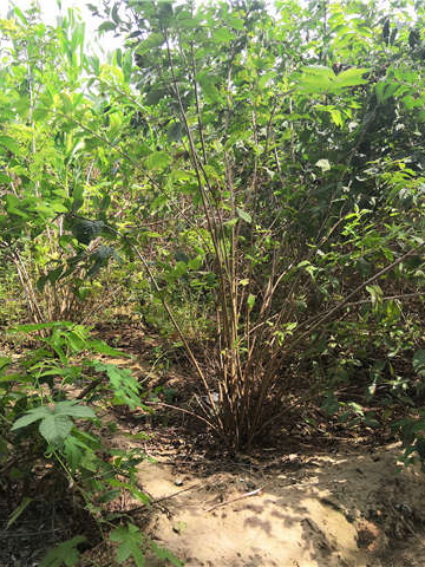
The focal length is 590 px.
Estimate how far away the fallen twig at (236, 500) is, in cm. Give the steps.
Edges: (205, 511), (262, 489)
Actual size ≈ 17.7 cm
Size in the image = √((262 - 205)² + (511 - 489)²) = 61 px
Depth = focal length × actual size / size in the image = 590 × 17.7 / 61 = 171.2 cm
